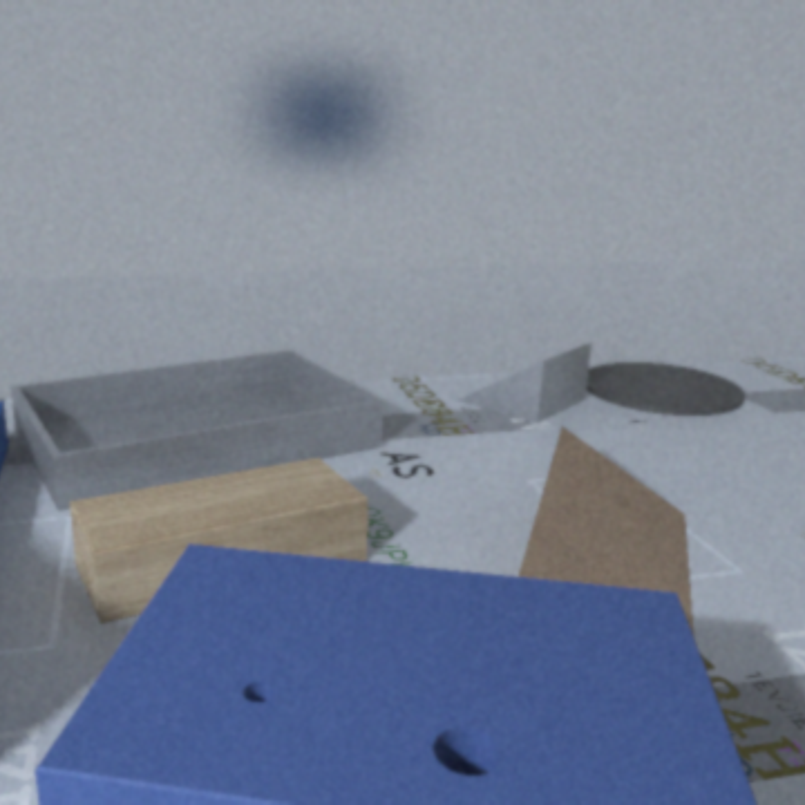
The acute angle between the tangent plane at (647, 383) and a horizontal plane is 0°.
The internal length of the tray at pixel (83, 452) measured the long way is 15.1 cm.
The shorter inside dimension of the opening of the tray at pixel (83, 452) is 9.6 cm.
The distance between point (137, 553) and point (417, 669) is 13.7 cm.
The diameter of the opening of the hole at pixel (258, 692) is 0.6 cm.
